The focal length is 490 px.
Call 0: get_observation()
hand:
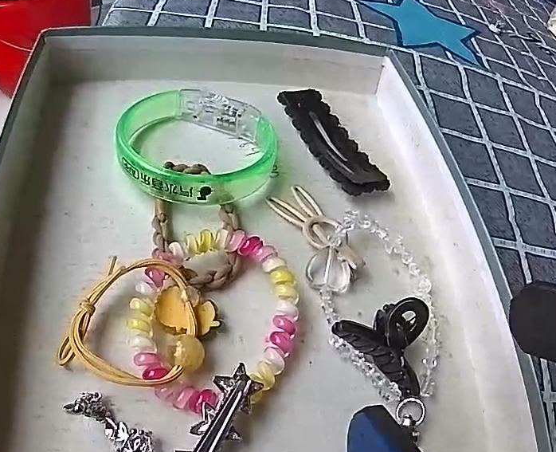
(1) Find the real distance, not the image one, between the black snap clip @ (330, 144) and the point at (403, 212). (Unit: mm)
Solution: roughly 51 millimeters
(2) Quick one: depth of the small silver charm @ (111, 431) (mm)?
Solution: roughly 149 millimeters
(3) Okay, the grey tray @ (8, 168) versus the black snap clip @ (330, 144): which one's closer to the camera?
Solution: the grey tray
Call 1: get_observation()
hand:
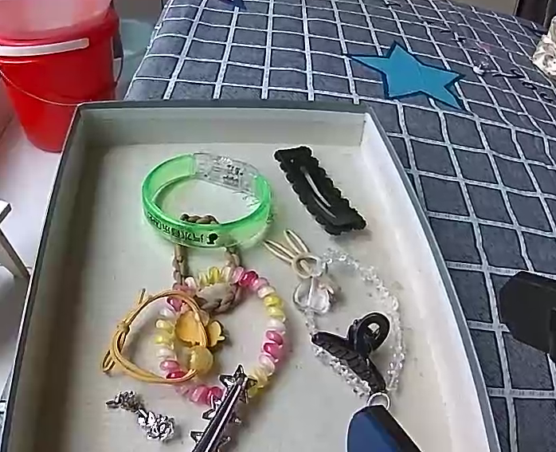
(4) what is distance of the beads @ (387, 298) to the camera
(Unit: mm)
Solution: roughly 271 millimeters
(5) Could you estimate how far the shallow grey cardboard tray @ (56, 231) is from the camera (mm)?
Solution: roughly 243 millimeters
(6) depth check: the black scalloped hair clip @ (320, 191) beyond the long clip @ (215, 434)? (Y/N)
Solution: Y
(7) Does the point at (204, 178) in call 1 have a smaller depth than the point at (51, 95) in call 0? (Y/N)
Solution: N
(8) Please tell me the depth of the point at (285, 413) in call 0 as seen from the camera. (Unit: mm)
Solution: roughly 169 millimeters
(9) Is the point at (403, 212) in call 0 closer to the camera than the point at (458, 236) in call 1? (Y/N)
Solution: Y
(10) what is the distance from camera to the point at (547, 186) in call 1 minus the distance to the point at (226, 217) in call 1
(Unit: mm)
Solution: roughly 83 millimeters
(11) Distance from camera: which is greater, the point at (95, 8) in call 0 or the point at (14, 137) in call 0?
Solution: the point at (95, 8) in call 0
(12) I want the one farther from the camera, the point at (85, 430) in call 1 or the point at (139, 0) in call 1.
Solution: the point at (139, 0) in call 1
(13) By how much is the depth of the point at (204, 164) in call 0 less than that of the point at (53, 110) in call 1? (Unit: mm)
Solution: 810 millimeters
